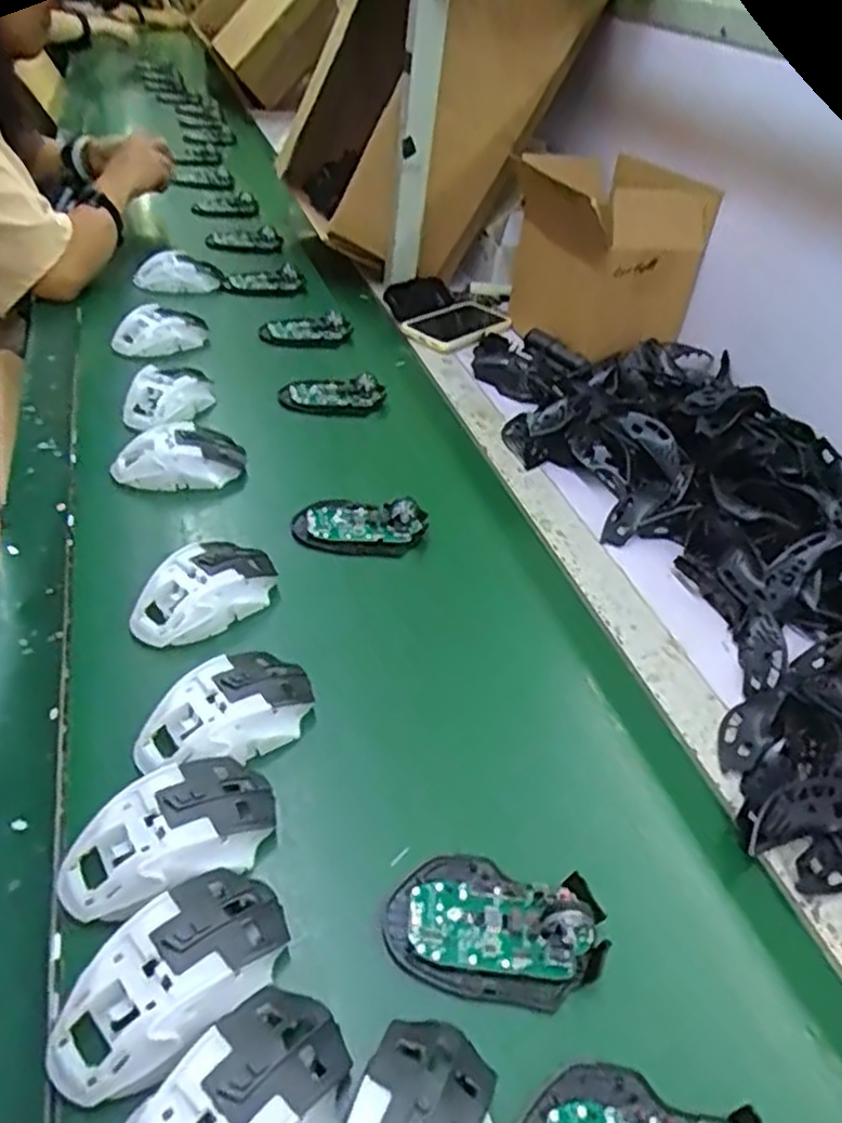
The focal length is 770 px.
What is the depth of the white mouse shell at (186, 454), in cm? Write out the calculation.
Endpoints: (110, 466), (246, 466)
Actual span ≈ 13.0 cm
Span in the image = 246 - 110 = 136 px
Distance from the camera = focal length × actual span / span in the image = 770 × 13.0 / 136 = 73.6 cm
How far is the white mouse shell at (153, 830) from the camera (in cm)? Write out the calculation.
Endpoints: (56, 880), (273, 792)
Actual span ≈ 13.0 cm
Span in the image = √((273 - 56)² + (880 - 792)²) = 234 px
Distance from the camera = focal length × actual span / span in the image = 770 × 13.0 / 234 = 42.8 cm
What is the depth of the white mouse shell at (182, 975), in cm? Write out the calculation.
Endpoints: (51, 1084), (270, 888)
Actual span ≈ 14.2 cm
Span in the image = √((270 - 51)² + (1084 - 888)²) = 294 px
Distance from the camera = focal length × actual span / span in the image = 770 × 14.2 / 294 = 37.2 cm
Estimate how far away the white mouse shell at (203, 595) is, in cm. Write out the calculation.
Endpoints: (129, 631), (267, 554)
Actual span ≈ 12.1 cm
Span in the image = √((267 - 129)² + (631 - 554)²) = 158 px
Distance from the camera = focal length × actual span / span in the image = 770 × 12.1 / 158 = 59.0 cm
